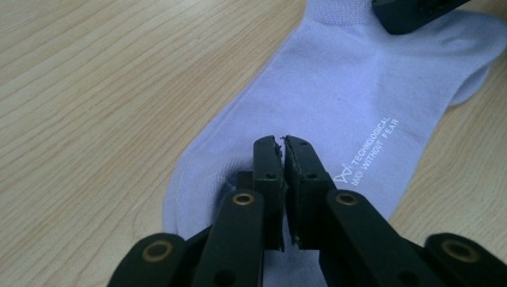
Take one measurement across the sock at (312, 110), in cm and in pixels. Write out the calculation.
Physical span: about 8.3 cm
Endpoints: (259, 74), (409, 178)
Apparent span = sqrt((409 - 259)^2 + (178 - 74)^2) = 183 px
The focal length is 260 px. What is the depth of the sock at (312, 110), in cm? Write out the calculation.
Depth = focal length * physical span / apparent span = 260 * 8.3 / 183 = 11.8 cm
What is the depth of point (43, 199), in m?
0.114
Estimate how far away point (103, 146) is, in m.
0.123
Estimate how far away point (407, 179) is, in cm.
10.8
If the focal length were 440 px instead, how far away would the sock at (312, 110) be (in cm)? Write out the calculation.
Depth = focal length * physical span / apparent span = 440 * 8.3 / 183 = 20.0 cm
